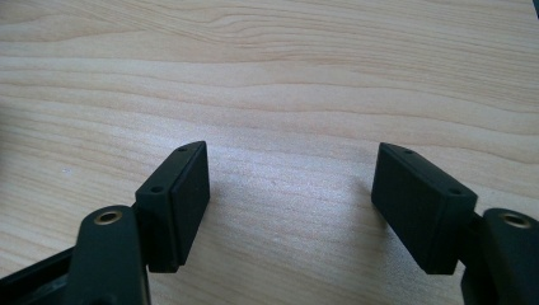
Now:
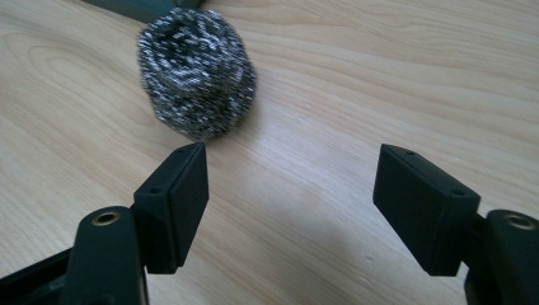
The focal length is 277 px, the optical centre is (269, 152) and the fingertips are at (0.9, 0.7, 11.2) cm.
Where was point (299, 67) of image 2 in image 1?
[73, 96]
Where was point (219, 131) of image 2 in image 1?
out of view
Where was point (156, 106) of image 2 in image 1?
out of view
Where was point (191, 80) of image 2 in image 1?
out of view
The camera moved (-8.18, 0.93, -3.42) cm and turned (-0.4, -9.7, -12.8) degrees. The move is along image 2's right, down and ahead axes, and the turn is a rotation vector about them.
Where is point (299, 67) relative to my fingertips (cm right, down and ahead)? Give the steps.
Match in image 1: (73, 96)
Lens distortion: small
With the camera's turn undone = (73, 96) rotated by (0.4, 9.7, 12.8) degrees = (151, 66)
Shift in x = 151 - 299 = -148 px
Pixels from centre = 151 - 269 = -118 px
Depth = (focal length * move right - pixels from centre * move ahead) / shift = (277 * (-8.18) - (-118) * (-3.42)) / (-148) = (-2265.86 - 403.56) / (-148) = -2669.42 / (-148) = 18.0 cm
Right of the camera = (x - centre x) * depth / focal length = (299 - 269) * 18.0 / 277 = 1.9 cm
Down from the camera = (y - centre y) * depth / focal length = (67 - 152) * 18.0 / 277 = -5.5 cm
Offset = (right, down, depth) - fingertips = (1.9, -5.5, 18.0) - (0.9, 0.7, 11.2) = (1.0, -6.2, 6.8) cm
Would the fingertips close on that exact spot? no
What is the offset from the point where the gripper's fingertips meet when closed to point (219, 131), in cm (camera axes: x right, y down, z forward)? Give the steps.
Match in image 1: out of view, so can't triangulate
Depth ≈ 14.3 cm
Right of the camera = (x - centre x) * depth / focal length = (219 - 269) * 14.3 / 277 = -2.6 cm
Down from the camera = (y - centre y) * depth / focal length = (131 - 152) * 14.3 / 277 = -1.1 cm
Offset = (right, down, depth) - fingertips = (-2.6, -1.1, 14.3) - (0.9, 0.7, 11.2) = (-3.5, -1.8, 3.1) cm
Would the fingertips close on that exact spot? no
